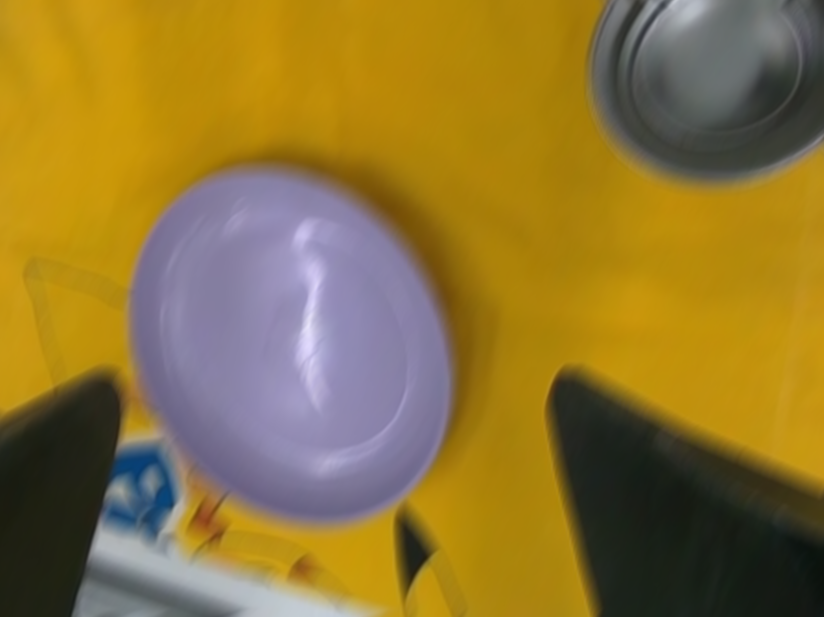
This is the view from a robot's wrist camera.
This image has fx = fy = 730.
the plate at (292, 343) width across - 198 mm.
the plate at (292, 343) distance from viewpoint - 406 mm.
